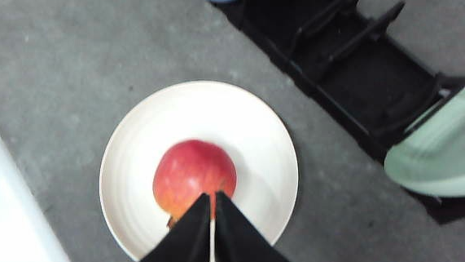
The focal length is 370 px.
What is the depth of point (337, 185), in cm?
38.1
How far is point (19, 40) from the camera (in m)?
0.489
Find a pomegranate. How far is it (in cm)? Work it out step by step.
Position in the image: (194, 168)
Opposite edges: (153, 189), (234, 171)
Size in the image = sqrt((234 - 153)^2 + (189 - 171)^2) = 83 px
Actual size ≈ 7.6 cm
Distance from the camera = focal length * actual size / size in the image = 370 * 7.6 / 83 = 33.9 cm
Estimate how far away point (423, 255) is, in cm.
34.8
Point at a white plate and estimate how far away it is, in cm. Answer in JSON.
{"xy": [217, 113], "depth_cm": 41.7}
